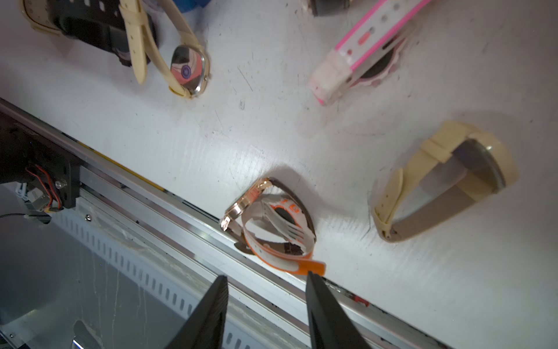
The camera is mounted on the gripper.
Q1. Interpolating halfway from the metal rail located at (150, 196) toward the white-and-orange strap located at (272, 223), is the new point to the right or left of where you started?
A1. right

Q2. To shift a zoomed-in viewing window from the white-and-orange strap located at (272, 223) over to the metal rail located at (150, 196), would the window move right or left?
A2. left

